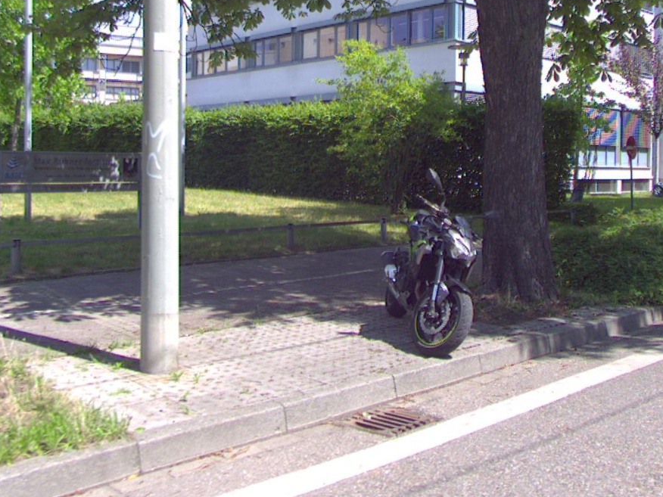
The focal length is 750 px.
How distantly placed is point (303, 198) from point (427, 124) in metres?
7.92

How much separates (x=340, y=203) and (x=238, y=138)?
5.50 meters

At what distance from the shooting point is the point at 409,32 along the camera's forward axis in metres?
28.0

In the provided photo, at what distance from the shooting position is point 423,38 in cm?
2782

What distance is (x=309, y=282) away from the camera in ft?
31.0

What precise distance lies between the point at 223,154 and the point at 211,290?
18446mm

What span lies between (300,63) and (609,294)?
25.5 meters

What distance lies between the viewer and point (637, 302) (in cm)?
851

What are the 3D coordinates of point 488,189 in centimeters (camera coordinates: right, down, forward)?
(167, -62, 813)

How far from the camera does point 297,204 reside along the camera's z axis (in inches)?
853

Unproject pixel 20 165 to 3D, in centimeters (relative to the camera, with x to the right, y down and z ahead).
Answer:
(-506, -130, 1191)

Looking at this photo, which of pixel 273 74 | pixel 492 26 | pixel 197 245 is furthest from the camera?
pixel 273 74

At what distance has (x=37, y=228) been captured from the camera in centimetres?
1354

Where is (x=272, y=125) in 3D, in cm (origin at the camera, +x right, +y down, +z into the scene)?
(-195, -383, 2417)

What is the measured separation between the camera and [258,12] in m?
9.34

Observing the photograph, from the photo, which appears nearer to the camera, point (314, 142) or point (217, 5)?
point (217, 5)

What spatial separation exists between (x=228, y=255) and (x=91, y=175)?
11.5 feet

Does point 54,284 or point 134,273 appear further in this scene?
point 134,273

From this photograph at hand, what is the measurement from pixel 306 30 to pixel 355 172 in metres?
12.1

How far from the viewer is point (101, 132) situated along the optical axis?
32636mm

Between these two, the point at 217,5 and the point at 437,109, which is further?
the point at 437,109

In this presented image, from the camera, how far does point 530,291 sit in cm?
788

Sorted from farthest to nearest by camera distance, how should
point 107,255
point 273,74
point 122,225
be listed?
point 273,74, point 122,225, point 107,255
